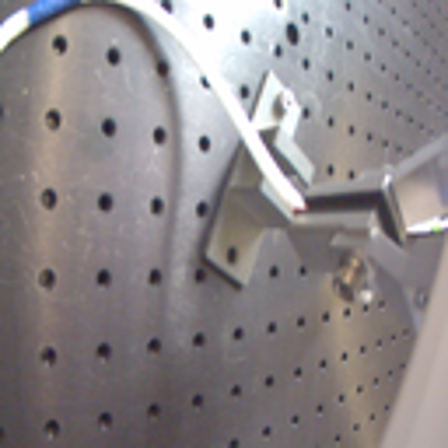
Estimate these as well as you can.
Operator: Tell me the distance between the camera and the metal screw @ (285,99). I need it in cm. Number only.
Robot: 20.1
